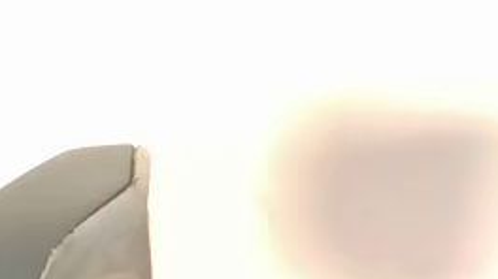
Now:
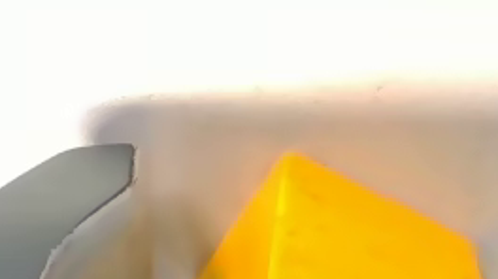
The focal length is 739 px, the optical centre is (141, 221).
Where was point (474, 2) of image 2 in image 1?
out of view
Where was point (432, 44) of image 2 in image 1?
out of view
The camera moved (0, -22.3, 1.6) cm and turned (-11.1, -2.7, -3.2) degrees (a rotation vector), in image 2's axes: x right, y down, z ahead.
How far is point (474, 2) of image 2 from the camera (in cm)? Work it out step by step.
Match in image 1: out of view, so can't triangulate
Depth by eye ~ 10.6 cm
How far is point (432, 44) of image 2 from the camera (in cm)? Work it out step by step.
Match in image 1: out of view, so can't triangulate
Depth by eye ~ 11.1 cm
